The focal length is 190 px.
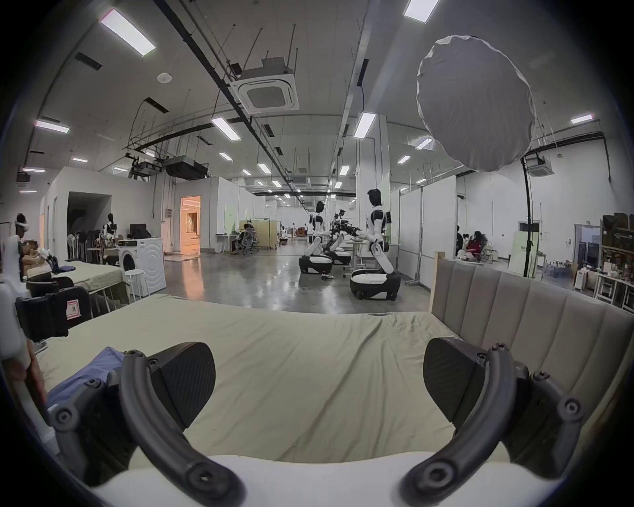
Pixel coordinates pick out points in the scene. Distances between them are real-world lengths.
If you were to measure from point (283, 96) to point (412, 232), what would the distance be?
3.410 m

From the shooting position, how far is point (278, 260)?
18.538 ft

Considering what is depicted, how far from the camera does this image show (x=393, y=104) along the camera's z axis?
4.248 meters

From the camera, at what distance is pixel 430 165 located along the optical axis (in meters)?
7.899

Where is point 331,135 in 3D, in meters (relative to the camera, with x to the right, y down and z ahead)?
(0.589, -4.706, 6.535)

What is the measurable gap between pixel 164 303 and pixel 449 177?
3.338 meters

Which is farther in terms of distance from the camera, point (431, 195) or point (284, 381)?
point (431, 195)

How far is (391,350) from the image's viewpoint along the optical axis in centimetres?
65.8

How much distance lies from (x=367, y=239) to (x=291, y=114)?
5.899 meters

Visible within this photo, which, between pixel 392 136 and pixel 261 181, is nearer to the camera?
pixel 392 136

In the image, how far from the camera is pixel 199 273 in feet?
12.088

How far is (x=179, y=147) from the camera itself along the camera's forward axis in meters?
5.513

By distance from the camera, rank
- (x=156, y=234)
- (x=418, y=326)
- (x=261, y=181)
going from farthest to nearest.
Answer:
(x=261, y=181) > (x=156, y=234) > (x=418, y=326)

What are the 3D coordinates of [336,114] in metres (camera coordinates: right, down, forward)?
(0.682, -4.824, 5.321)

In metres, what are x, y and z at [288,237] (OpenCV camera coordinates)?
(-1.248, -0.720, 8.150)

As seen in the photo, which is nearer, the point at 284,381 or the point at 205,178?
the point at 284,381

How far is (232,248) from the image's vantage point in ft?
23.426

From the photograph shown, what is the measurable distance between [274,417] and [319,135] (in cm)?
823.6

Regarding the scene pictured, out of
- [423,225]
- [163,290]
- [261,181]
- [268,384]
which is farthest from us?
[261,181]

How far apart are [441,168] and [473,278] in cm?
1008.2

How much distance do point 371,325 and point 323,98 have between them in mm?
6222

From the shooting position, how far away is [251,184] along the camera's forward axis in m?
8.077

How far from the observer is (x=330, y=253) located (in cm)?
490.9
